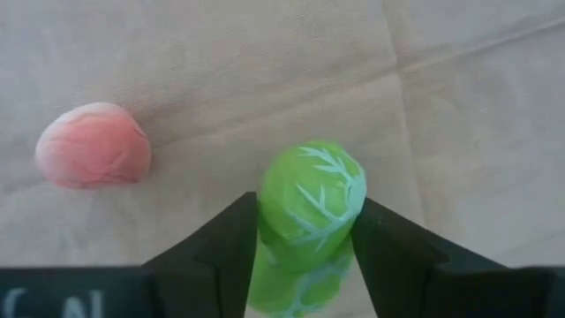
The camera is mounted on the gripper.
1. Give me the position of the green leafy vegetable, taking the gripper's closed fingertip point as the reference, in centimetres along the camera axes (x right, y down, z forward).
(-0.2, -0.3, -1.9)
